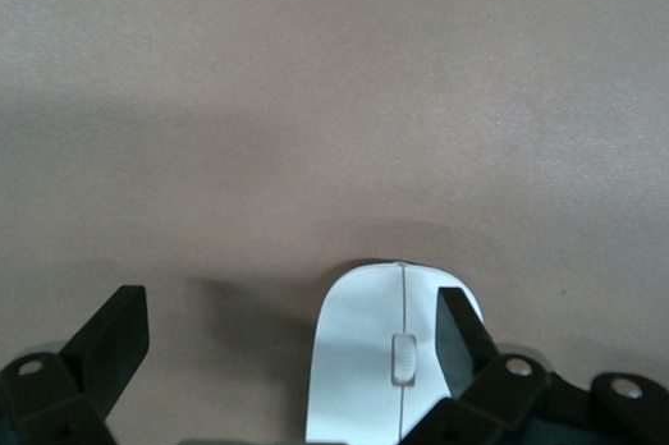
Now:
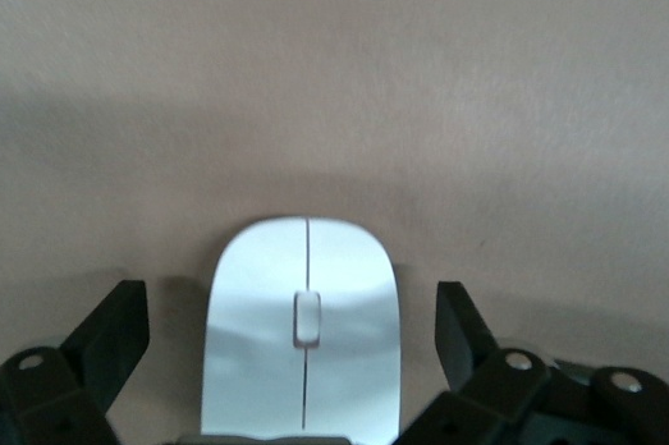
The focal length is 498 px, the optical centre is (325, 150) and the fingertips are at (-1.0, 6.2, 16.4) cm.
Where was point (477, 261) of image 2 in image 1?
[560, 309]
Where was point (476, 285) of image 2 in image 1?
[557, 332]
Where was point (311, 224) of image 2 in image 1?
[406, 270]
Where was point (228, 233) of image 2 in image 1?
[329, 274]
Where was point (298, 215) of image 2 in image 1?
[395, 261]
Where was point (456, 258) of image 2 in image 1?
[540, 306]
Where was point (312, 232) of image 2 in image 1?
[408, 277]
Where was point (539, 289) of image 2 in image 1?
[618, 337]
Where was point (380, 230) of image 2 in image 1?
[469, 278]
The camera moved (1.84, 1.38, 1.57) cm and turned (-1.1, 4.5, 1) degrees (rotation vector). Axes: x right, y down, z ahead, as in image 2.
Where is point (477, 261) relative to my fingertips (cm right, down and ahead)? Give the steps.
In image 1: (560, 309)
Lens distortion: small
Without the rotation = (560, 309) rotated by (1.1, -4.5, -1) degrees = (515, 290)
Parallax in x = 515 - 477 = 38 px
Pixels from centre = 515 - 325 = 190 px
Depth = (focal length · move right - pixels from centre · move ahead) / parallax = (498 · 1.84 - 190 · 1.57) / 38 = (916.32 - 298.3) / 38 = 618.02 / 38 = 16.3 cm
Right of the camera = (x - centre x) · depth / focal length = (477 - 325) · 16.3 / 498 = 5.0 cm
Down from the camera = (y - centre y) · depth / focal length = (261 - 150) · 16.3 / 498 = 3.6 cm
Offset = (right, down, depth) - fingertips = (5.0, 3.6, 16.3) - (-1.0, 6.2, 16.4) = (6.0, -2.6, -0.1) cm
Would the fingertips close on that exact spot? no
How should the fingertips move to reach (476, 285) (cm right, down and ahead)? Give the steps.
In image 1: (557, 332)
Lens distortion: small
Without the rotation = (557, 332) rotated by (1.1, -4.5, -1) degrees = (513, 312)
Parallax in x = 513 - 476 = 37 px
Pixels from centre = 513 - 325 = 188 px
Depth = (focal length · move right - pixels from centre · move ahead) / parallax = (498 · 1.84 - 188 · 1.57) / 37 = (916.32 - 295.16) / 37 = 621.16 / 37 = 16.8 cm
Right of the camera = (x - centre x) · depth / focal length = (476 - 325) · 16.8 / 498 = 5.1 cm
Down from the camera = (y - centre y) · depth / focal length = (285 - 150) · 16.8 / 498 = 4.6 cm
Offset = (right, down, depth) - fingertips = (5.1, 4.6, 16.8) - (-1.0, 6.2, 16.4) = (6.1, -1.6, 0.4) cm
Would the fingertips close on that exact spot? no
